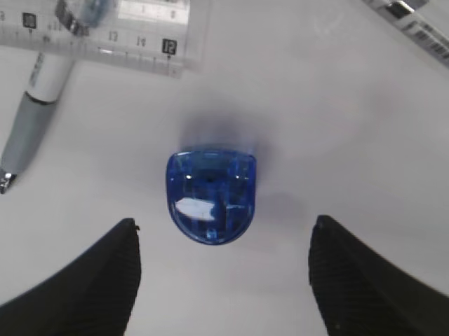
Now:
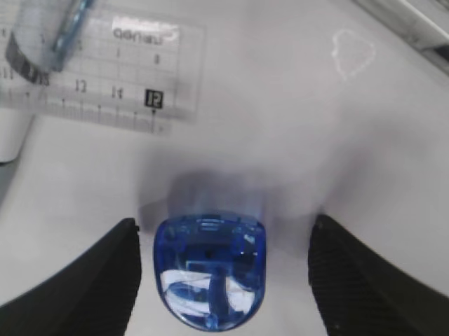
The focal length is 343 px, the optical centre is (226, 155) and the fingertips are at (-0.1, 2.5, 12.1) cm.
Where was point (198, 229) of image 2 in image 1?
[201, 157]
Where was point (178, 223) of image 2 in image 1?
[185, 154]
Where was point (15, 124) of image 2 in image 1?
[59, 68]
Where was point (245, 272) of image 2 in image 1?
[239, 193]
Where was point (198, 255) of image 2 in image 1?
[202, 181]
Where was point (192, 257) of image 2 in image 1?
[197, 181]
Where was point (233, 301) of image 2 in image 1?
[229, 217]
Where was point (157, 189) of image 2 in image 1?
[170, 129]
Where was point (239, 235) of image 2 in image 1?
[234, 162]
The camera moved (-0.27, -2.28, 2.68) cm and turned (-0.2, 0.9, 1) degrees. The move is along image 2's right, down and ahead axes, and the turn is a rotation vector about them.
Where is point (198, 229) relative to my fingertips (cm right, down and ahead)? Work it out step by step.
Same point in image 1: (201, 157)
Lens distortion: small
Without the rotation = (201, 157) rotated by (0.2, -0.9, -1) degrees = (196, 156)
Shift in y = 156 - 229 = -73 px
Pixels from centre = 156 - 155 = 1 px
Depth = (focal length · move down - pixels from centre · move ahead) / shift = (343 · (-2.28) - 1 · 2.68) / (-73) = (-782.04 - 2.68) / (-73) = -784.72 / (-73) = 10.7 cm
Right of the camera = (x - centre x) · depth / focal length = (198 - 226) · 10.7 / 343 = -0.9 cm
Down from the camera = (y - centre y) · depth / focal length = (229 - 155) · 10.7 / 343 = 2.3 cm
From the fingertips = (right, down, depth) - fingertips = (-0.9, 2.3, 10.7) - (-0.1, 2.5, 12.1) = (-0.8, -0.2, -1.4) cm
Between the fingers? yes
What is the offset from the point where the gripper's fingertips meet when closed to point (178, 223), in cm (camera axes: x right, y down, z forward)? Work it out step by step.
Same point in image 1: (185, 154)
Lens distortion: small
Without the rotation = (185, 154) rotated by (0.2, -0.9, -1) degrees = (180, 154)
Shift in y = 154 - 223 = -69 px
Pixels from centre = 154 - 155 = -1 px
Depth = (focal length · move down - pixels from centre · move ahead) / shift = (343 · (-2.28) - (-1) · 2.68) / (-69) = (-782.04 - (-2.68)) / (-69) = -779.36 / (-69) = 11.3 cm
Right of the camera = (x - centre x) · depth / focal length = (178 - 226) · 11.3 / 343 = -1.6 cm
Down from the camera = (y - centre y) · depth / focal length = (223 - 155) · 11.3 / 343 = 2.2 cm
From the fingertips = (right, down, depth) - fingertips = (-1.6, 2.2, 11.3) - (-0.1, 2.5, 12.1) = (-1.5, -0.3, -0.8) cm
Between the fingers? yes
